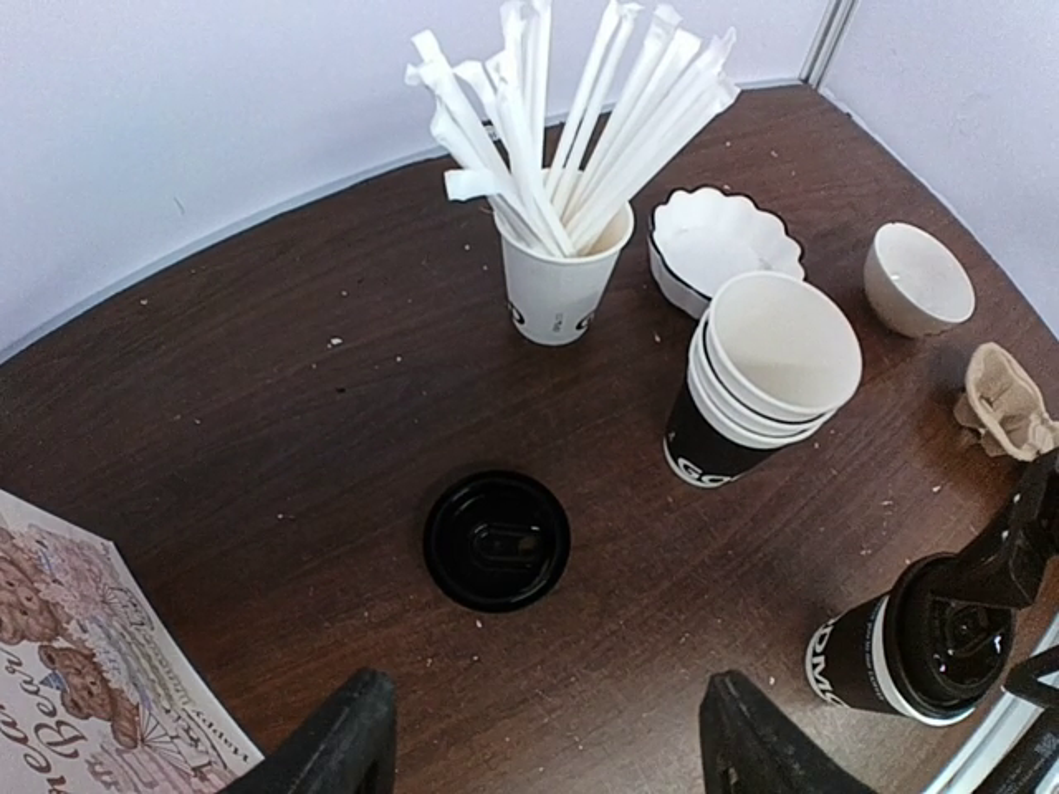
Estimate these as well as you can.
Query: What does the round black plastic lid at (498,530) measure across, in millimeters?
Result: 89
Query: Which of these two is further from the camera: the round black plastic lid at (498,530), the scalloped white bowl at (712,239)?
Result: scalloped white bowl
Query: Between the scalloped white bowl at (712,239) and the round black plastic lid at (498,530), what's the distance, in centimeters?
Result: 32.3
